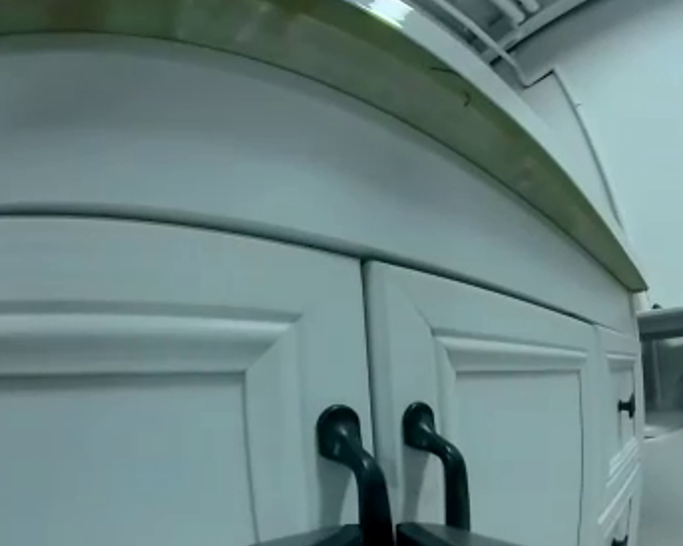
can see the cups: 0.
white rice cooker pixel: Not in view.
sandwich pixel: Sandwich not visible.
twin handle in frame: 1.
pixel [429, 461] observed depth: 10.7 centimeters.
